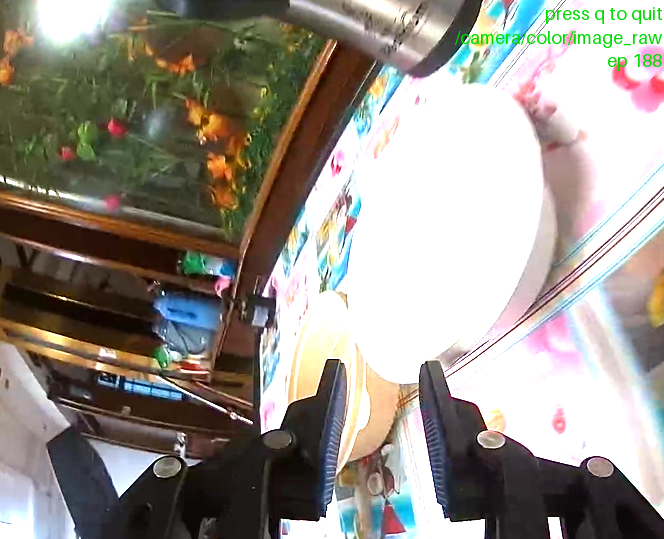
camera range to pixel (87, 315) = 207.0 cm
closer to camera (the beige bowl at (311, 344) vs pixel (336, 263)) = the beige bowl at (311, 344)
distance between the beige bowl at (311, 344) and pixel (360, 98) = 34.4 cm
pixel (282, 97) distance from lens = 115.4 cm
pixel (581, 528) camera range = 4.7 cm
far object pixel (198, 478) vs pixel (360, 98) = pixel (360, 98)
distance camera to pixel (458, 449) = 7.3 cm
